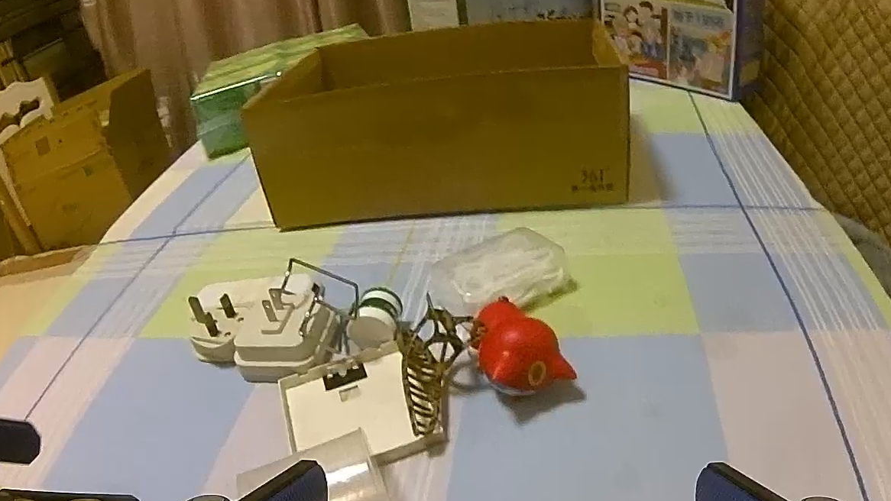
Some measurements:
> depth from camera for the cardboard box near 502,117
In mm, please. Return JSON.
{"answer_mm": 443}
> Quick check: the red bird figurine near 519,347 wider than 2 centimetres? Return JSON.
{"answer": true}
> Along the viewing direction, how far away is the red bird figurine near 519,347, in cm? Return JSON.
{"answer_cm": 30.8}
